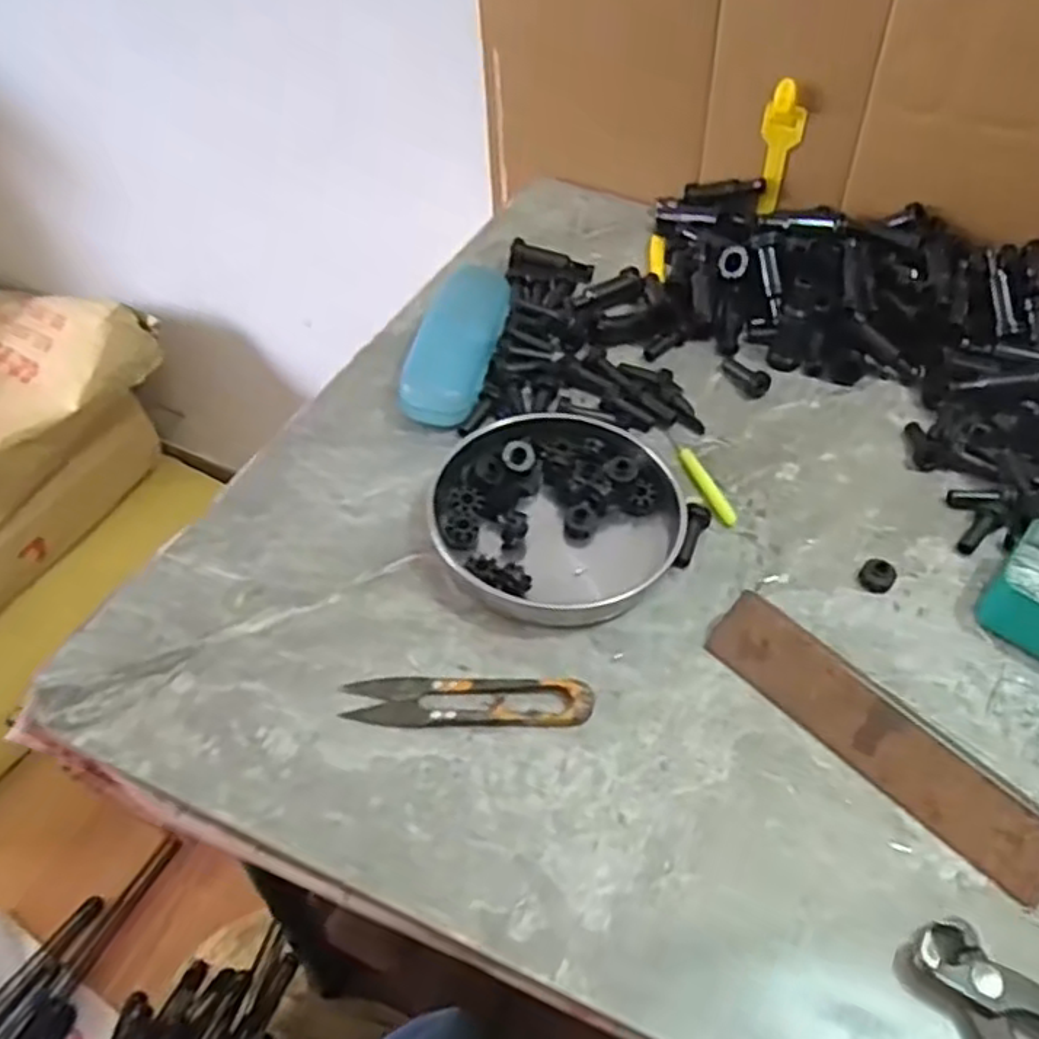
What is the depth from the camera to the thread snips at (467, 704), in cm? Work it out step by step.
Edge pixels: (344, 692), (594, 693)
Physical size parallel to the image plane ≈ 11.9 cm
Size in the image = √((594 − 344)² + (693 − 692)²) = 250 px
Focal length ≈ 840 px
Depth = focal length × physical size ÷ size in the image = 840 × 11.9 ÷ 250 = 40.0 cm
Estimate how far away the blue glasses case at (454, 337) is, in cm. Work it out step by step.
Edge pixels: (483, 265), (424, 426)
Physical size parallel to the image plane ≈ 11.5 cm
Size in the image = √((483 − 424)² + (426 − 265)²) = 171 px
Depth = focal length × physical size ÷ size in the image = 840 × 11.5 ÷ 171 = 56.5 cm
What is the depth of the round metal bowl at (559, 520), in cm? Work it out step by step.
Edge pixels: (425, 524), (691, 524)
Physical size parallel to the image plane ≈ 15.0 cm
Size in the image = 691 − 425 = 266 px
Depth = focal length × physical size ÷ size in the image = 840 × 15.0 ÷ 266 = 47.4 cm
